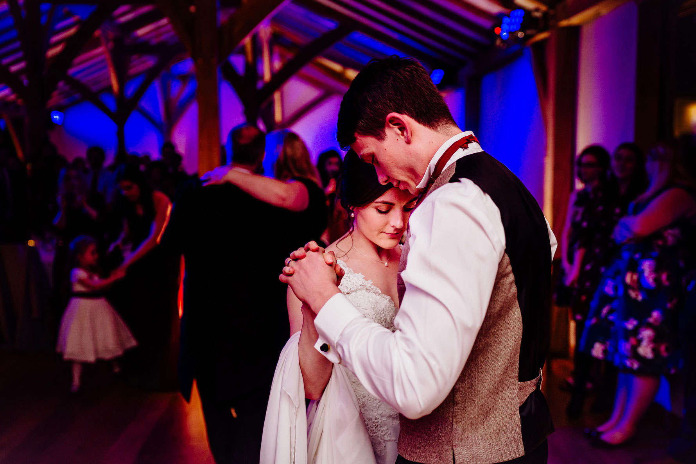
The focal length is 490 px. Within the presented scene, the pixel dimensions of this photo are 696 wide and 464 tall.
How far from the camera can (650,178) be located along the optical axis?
2.58 metres

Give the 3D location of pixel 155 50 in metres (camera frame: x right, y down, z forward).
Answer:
(-3.51, -3.30, 8.95)

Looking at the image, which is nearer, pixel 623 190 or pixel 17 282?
pixel 623 190

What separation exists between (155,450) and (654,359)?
8.75ft

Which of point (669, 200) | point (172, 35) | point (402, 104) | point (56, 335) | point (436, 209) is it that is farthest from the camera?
point (172, 35)

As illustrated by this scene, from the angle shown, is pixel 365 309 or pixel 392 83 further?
pixel 365 309

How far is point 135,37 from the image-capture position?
9414 mm

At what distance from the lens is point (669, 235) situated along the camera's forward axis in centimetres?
250

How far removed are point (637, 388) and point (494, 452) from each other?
225 cm

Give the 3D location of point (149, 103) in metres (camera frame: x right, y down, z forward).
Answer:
(-5.51, -3.57, 13.61)

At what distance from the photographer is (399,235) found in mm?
1528

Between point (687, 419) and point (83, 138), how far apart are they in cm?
1403

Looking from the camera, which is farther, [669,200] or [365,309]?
[669,200]

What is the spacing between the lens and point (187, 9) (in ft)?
12.2

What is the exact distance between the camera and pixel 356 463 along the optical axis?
1184 mm

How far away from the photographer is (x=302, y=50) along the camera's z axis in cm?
698

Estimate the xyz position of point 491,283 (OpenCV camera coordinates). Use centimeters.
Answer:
(22, 8, 75)

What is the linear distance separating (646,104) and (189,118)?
12.9m

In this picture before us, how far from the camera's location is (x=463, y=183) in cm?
78

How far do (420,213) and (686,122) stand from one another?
3.80m

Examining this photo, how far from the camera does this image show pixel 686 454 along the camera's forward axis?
7.96ft

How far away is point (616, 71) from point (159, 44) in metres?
8.29

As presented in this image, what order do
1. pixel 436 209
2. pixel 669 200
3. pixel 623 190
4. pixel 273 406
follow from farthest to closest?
pixel 623 190, pixel 669 200, pixel 273 406, pixel 436 209
